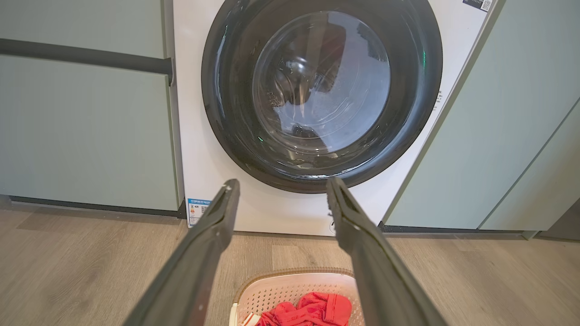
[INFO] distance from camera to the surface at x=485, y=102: 54.5cm
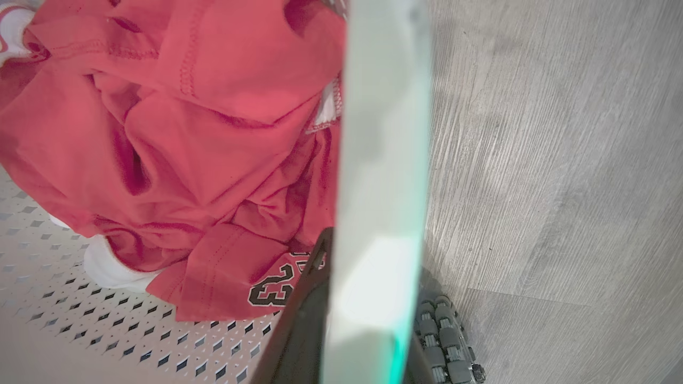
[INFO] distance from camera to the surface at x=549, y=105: 31.7cm
